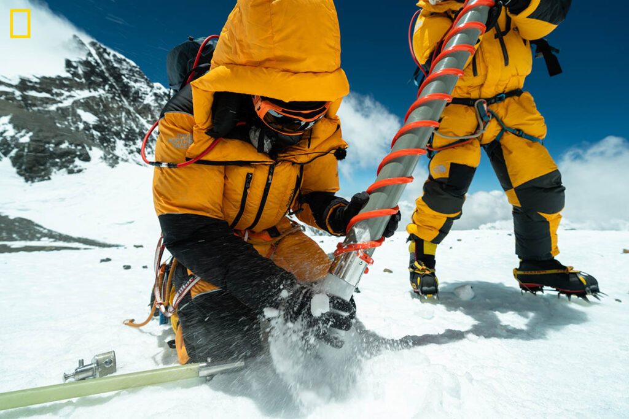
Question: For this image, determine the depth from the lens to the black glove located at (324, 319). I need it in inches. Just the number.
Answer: 32.0

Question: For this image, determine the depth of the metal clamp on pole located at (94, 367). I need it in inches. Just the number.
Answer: 33.8

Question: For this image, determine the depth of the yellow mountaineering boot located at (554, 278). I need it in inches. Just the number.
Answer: 50.6

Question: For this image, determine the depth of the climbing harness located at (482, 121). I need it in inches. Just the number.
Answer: 53.1

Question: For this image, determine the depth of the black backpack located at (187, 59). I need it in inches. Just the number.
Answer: 42.9

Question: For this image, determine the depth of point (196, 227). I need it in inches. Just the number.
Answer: 36.2

